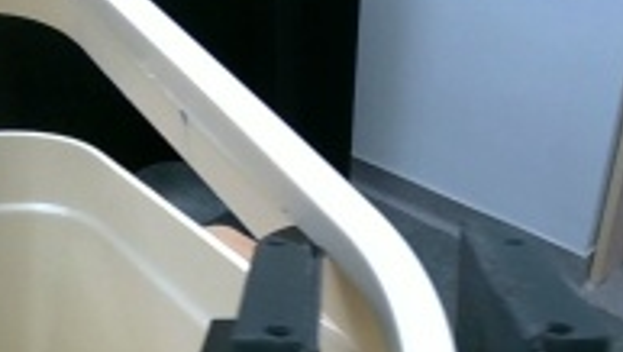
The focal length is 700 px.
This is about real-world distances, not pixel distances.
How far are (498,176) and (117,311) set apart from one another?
1.601m

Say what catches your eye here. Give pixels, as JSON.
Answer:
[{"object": "ring", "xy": [133, 27]}]

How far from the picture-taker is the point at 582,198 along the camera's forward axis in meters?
1.558

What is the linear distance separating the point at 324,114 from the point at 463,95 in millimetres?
342

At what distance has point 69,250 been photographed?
21.4 centimetres

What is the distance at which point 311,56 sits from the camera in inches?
65.87

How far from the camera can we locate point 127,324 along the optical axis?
203mm

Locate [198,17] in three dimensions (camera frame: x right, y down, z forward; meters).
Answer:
(-0.260, -0.364, 1.671)

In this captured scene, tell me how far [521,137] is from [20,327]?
153.4cm

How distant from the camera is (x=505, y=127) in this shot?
1.661 meters

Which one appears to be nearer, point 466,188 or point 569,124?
point 569,124

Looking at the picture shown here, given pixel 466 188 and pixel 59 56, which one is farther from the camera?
pixel 466 188

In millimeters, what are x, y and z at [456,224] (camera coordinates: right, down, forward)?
(386, 130, 1847)

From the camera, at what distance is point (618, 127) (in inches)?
57.06

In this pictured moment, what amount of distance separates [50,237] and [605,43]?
1.402m

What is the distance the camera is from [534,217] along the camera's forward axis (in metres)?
1.675

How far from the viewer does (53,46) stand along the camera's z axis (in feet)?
4.920
